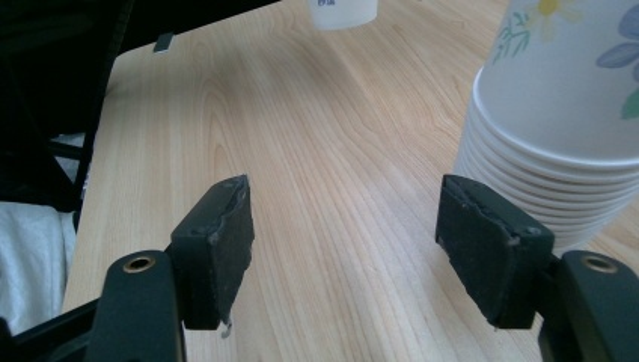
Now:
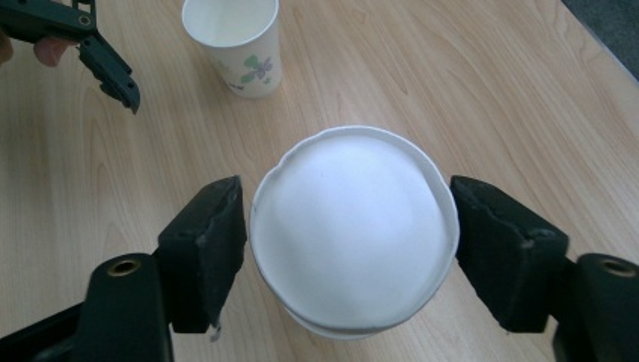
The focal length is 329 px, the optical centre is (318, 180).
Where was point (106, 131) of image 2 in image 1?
[224, 121]
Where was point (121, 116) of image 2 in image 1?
[238, 108]
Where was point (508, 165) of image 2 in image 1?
out of view
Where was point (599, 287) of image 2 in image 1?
on the gripper
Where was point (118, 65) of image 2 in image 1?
moved
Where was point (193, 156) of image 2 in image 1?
[311, 132]
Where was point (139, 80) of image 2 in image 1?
[255, 83]
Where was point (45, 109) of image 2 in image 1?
[170, 110]
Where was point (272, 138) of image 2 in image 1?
[391, 113]
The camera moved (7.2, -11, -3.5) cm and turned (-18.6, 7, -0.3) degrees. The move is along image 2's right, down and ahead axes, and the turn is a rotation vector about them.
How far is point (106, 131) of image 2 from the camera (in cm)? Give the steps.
Same point in image 1: (224, 121)
Lens distortion: small
Corrected for the turn = (224, 121) rotated by (18.6, -7, 0.3) degrees = (164, -8)
Parallax in y = -8 - 131 = -139 px
Pixels from centre = -8 - 180 = -188 px
Depth = (focal length × move down - pixels from centre × move ahead) / parallax = (329 × (-11) - (-188) × (-3.5)) / (-139) = (-3619 - 658) / (-139) = -4277 / (-139) = 30.8 cm
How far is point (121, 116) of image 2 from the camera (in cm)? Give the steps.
Same point in image 1: (238, 108)
Lens distortion: small
Corrected for the turn = (238, 108) rotated by (18.6, -7, 0.3) degrees = (179, -24)
Parallax in y = -24 - 116 = -140 px
Pixels from centre = -24 - 180 = -204 px
Depth = (focal length × move down - pixels from centre × move ahead) / parallax = (329 × (-11) - (-204) × (-3.5)) / (-140) = (-3619 - 714) / (-140) = -4333 / (-140) = 30.9 cm
